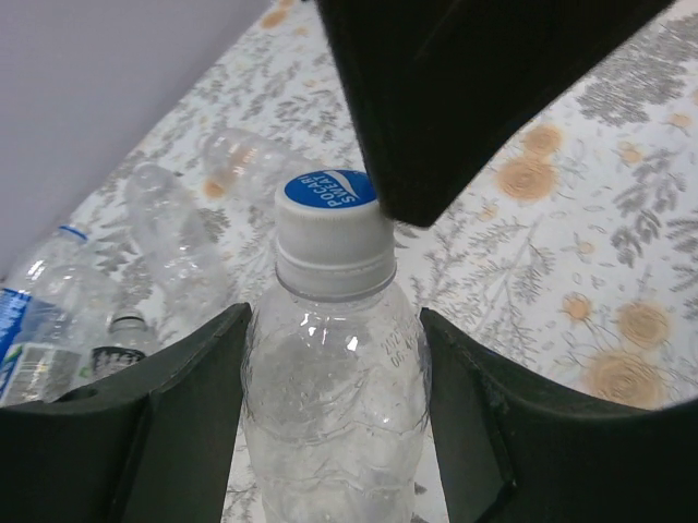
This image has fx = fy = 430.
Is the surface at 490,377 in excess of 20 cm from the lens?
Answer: No.
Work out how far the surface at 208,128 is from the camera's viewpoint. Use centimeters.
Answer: 53.4 cm.
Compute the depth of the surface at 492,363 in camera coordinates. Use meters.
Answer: 0.094 m.
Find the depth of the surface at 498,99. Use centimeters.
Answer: 7.2 cm.
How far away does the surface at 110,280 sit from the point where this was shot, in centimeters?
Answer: 46.0 cm.
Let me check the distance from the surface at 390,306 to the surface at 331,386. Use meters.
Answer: 0.026 m.
